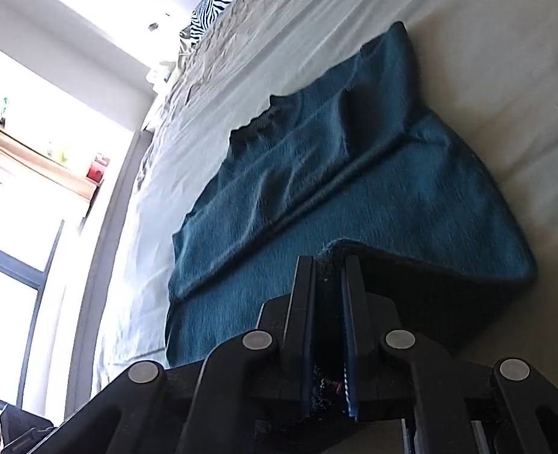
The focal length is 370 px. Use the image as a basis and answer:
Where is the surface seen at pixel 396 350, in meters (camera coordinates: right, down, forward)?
(0.025, 0.028, 0.078)

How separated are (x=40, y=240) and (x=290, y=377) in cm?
326.6

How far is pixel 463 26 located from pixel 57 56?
278.1 cm

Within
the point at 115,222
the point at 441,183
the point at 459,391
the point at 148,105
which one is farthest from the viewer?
the point at 148,105

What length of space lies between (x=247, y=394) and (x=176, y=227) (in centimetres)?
73.0

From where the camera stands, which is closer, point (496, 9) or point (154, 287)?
point (496, 9)

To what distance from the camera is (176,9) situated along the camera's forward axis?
191.9 cm

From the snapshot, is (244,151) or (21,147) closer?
(244,151)

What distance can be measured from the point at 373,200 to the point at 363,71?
0.600 ft

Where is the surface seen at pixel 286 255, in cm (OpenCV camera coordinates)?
(0.7, 3.1, 40.4)

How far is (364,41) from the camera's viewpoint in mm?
467

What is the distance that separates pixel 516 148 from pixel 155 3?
92.73 inches

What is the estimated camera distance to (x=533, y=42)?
23.6cm

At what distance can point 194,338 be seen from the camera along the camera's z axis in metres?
0.50

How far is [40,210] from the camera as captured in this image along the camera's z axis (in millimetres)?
2736

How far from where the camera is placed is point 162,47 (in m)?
2.29

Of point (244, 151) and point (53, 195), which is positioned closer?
point (244, 151)

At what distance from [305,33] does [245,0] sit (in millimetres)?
832

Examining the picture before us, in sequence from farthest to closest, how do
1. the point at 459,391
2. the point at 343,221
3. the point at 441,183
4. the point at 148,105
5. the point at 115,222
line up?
the point at 148,105 → the point at 115,222 → the point at 343,221 → the point at 441,183 → the point at 459,391

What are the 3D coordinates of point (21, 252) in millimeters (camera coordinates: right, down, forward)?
(-2103, 286, 2525)

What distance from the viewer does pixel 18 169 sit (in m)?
2.48

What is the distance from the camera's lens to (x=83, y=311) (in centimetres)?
170.9

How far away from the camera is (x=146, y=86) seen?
255.5 cm
